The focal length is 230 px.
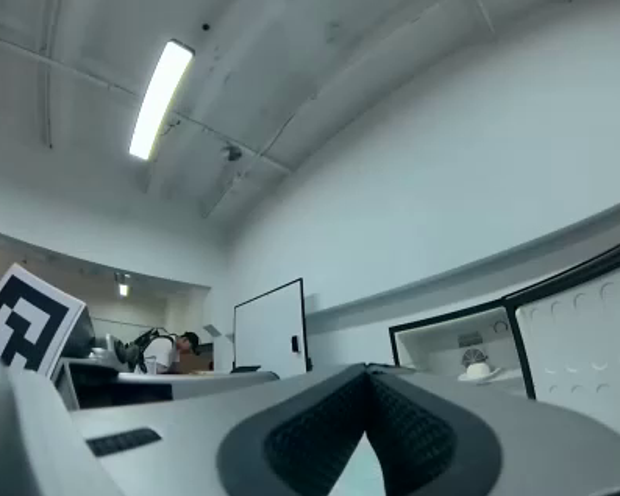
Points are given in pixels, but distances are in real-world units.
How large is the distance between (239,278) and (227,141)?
160.7 cm

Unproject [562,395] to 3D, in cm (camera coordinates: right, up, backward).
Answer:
(48.4, -31.0, -25.4)

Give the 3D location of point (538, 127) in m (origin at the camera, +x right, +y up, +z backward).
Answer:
(1.118, 0.638, -0.763)

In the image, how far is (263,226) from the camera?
2814 millimetres

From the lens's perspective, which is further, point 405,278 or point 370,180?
point 370,180

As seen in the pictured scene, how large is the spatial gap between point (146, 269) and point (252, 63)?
2573mm

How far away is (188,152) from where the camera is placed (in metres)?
2.499

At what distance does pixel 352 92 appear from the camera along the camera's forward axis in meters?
1.751

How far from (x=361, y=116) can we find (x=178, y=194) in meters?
2.613

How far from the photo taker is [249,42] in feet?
4.938

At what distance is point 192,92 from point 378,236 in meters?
2.040

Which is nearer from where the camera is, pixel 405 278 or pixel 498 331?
pixel 498 331

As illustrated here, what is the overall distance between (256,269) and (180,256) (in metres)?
1.257

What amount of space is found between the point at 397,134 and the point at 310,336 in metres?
1.745

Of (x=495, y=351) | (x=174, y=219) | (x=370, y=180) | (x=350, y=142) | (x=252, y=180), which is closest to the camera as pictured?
(x=495, y=351)

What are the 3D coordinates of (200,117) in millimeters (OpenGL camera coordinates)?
(-1096, 1229, -2100)

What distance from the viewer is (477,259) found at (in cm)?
93.0

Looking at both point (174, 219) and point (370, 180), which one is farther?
point (174, 219)

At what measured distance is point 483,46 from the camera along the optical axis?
3.513 ft

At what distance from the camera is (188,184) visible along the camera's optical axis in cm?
300.8

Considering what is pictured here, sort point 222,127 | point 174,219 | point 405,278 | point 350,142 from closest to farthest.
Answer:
point 405,278 < point 350,142 < point 222,127 < point 174,219

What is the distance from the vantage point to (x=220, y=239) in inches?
141.53

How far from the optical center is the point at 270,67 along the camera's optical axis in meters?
1.695
